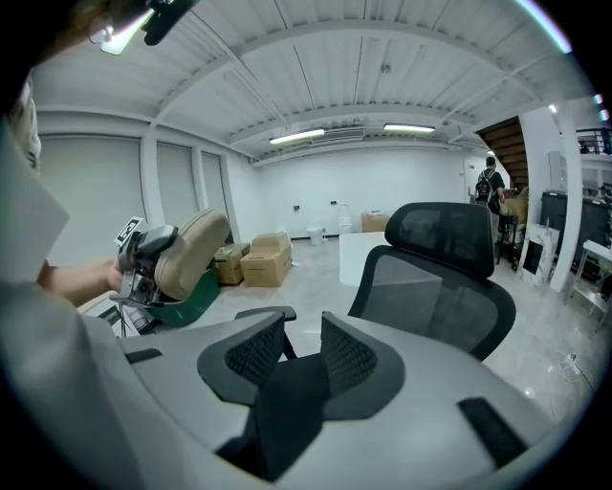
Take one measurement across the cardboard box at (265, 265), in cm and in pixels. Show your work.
Actual size ≈ 86.7 cm
Opposite edges: (265, 233), (265, 286)
Size in the image = 286 − 233 = 53 px
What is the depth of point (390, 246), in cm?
52.2
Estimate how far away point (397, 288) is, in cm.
46.4
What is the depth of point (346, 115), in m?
2.092
